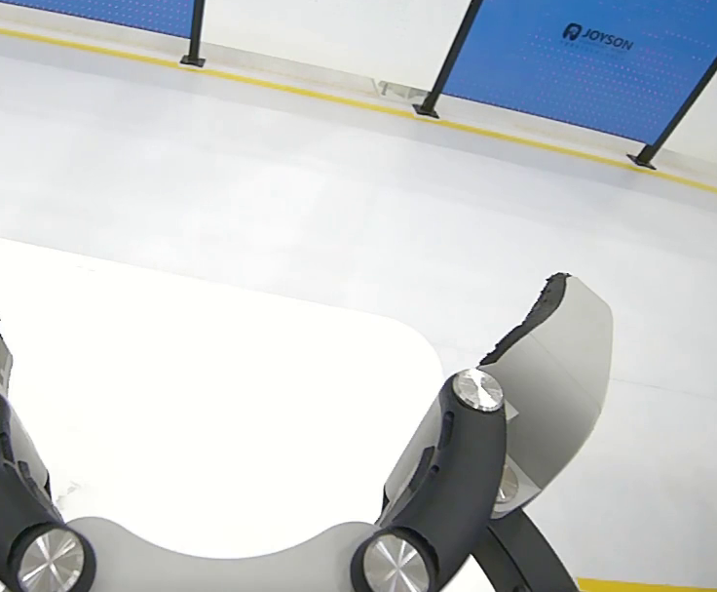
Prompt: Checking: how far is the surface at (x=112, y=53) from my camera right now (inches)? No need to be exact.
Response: 83

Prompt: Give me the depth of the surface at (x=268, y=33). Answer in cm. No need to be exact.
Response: 227

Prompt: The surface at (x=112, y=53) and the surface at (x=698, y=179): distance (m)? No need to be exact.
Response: 3.51

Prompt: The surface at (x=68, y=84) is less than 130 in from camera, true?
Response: Yes

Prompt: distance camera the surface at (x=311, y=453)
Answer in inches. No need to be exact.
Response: 15

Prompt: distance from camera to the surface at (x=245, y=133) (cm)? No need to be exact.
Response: 198

